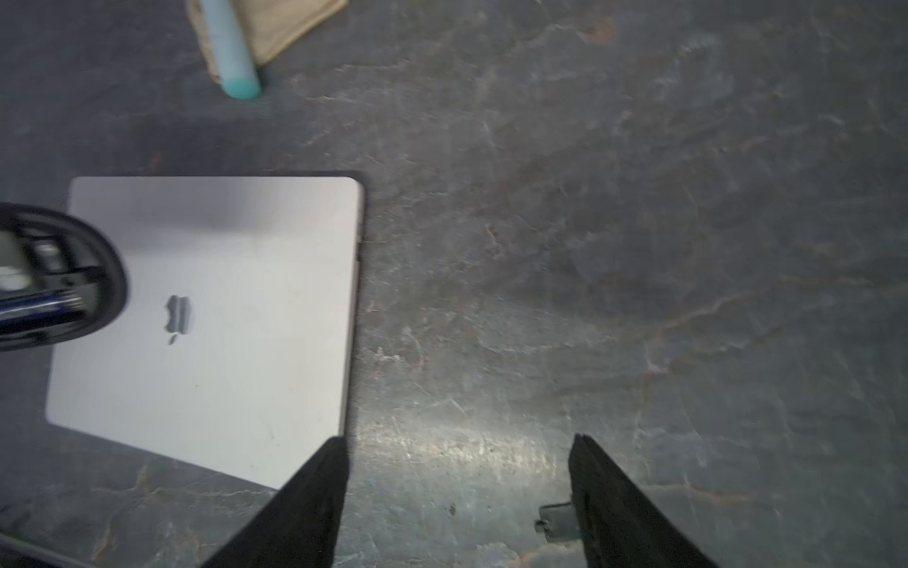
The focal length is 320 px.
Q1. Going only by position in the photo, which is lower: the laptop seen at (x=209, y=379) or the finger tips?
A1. the finger tips

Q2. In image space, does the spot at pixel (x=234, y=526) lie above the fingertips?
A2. no

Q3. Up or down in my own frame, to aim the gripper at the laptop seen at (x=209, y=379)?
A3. down

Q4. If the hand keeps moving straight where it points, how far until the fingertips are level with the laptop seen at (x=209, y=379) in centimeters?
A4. approximately 12.2cm

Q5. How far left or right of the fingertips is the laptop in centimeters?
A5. left by 19.3cm

